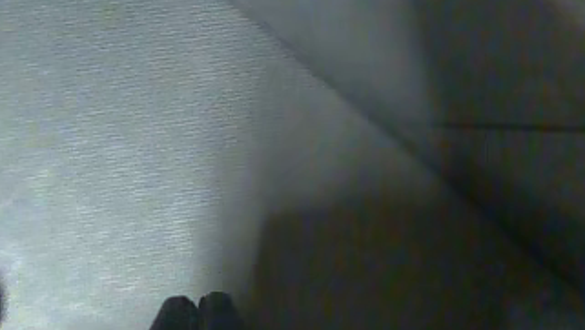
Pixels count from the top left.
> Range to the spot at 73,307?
Depth: 12.8 centimeters.
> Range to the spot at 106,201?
Depth: 12.8 centimeters.
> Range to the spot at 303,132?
Depth: 13.7 centimeters.
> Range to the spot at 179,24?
Depth: 12.8 centimeters.
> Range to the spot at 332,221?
Depth: 14.1 centimeters.
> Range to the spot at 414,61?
Depth: 9.5 centimeters.
